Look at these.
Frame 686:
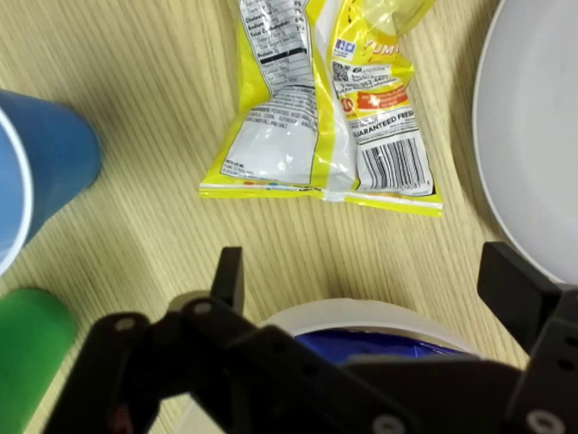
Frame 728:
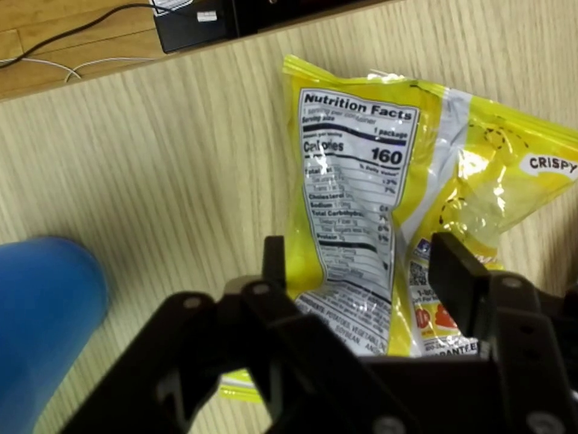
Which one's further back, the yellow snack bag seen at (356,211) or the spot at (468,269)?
The yellow snack bag seen at (356,211).
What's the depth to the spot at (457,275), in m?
0.139 m.
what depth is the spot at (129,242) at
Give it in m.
0.218 m.
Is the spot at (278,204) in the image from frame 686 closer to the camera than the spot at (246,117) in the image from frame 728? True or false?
False.
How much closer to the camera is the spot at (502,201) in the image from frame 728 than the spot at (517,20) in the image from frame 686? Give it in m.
0.084 m.
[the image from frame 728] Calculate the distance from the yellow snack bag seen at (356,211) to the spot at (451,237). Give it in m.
0.036 m.
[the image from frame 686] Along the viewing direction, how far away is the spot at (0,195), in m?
0.238 m.
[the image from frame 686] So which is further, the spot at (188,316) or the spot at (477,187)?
The spot at (477,187).
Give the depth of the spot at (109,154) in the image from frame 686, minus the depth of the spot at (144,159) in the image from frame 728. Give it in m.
0.059 m.
